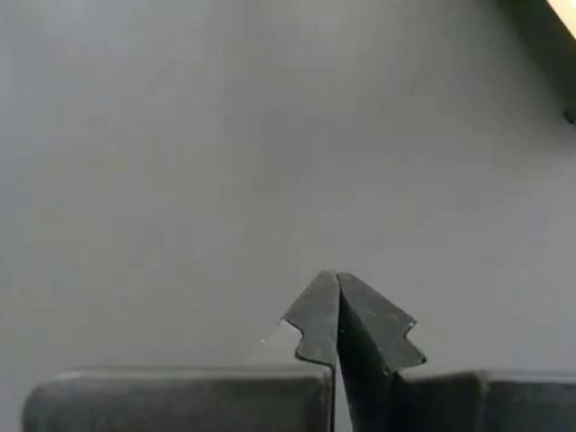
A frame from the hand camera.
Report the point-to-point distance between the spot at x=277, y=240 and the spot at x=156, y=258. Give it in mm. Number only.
66
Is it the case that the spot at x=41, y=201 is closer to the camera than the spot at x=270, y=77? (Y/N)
Y
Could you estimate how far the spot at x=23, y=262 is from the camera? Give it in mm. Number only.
213
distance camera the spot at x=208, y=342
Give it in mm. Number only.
195
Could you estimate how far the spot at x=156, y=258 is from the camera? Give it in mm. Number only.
213
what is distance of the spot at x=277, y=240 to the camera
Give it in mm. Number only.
217
